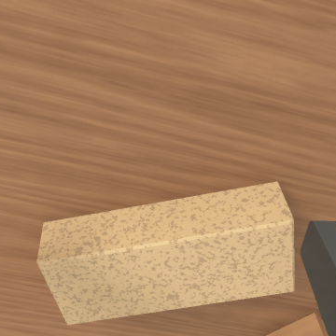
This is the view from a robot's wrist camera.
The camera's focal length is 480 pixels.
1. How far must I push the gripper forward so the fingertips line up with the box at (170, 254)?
2.1 centimeters.
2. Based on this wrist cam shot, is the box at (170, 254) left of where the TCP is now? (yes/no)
No.
